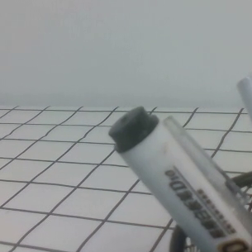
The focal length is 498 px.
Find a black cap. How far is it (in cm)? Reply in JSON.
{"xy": [134, 130], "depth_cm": 14.0}
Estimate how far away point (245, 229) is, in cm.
15.1
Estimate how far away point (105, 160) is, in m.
0.467
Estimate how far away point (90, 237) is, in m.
0.351
